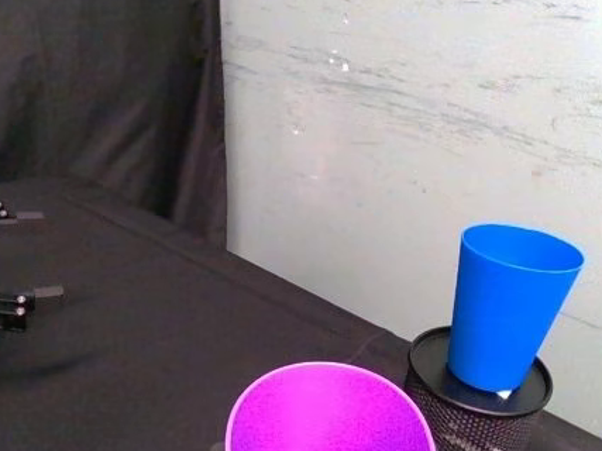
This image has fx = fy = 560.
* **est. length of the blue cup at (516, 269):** 3.7 inches.
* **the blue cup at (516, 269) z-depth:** 10.7 inches.
